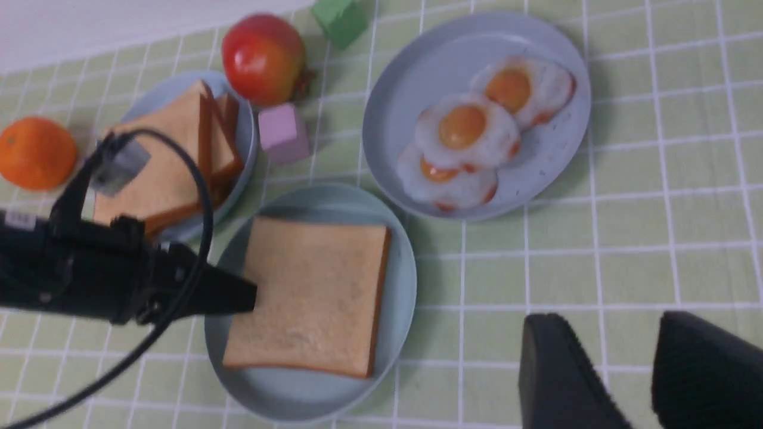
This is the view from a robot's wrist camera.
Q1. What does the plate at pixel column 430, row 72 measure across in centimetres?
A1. 18.9 cm.

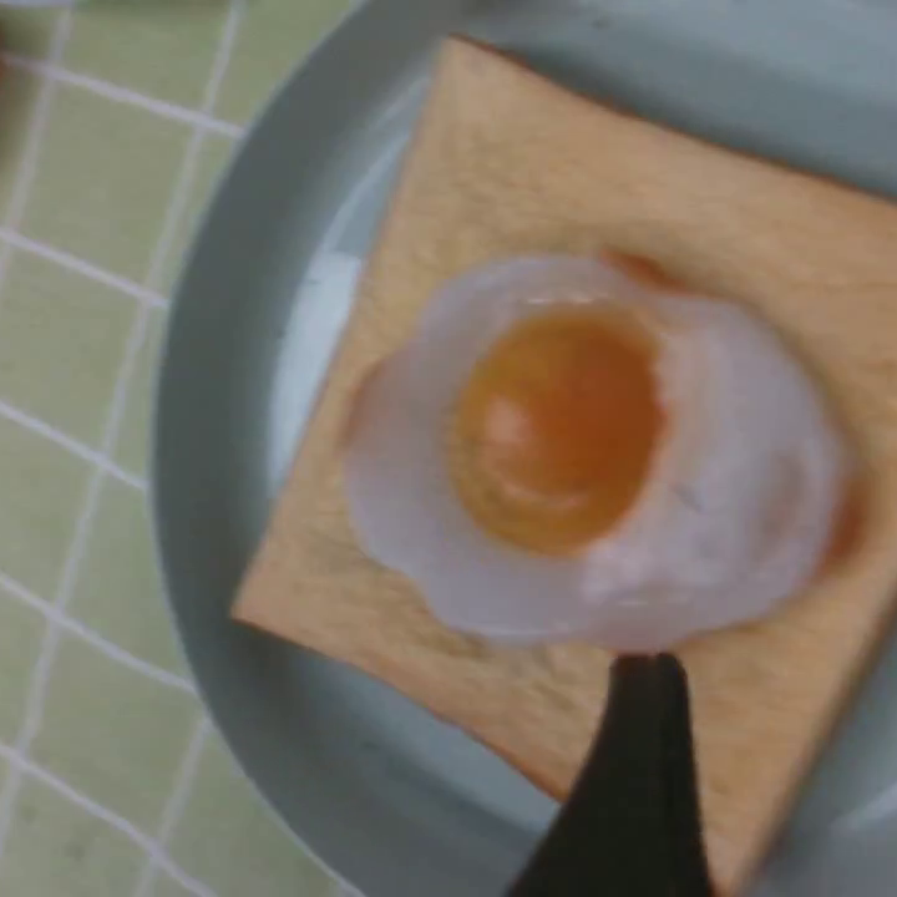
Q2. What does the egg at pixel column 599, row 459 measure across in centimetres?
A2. 9.0 cm.

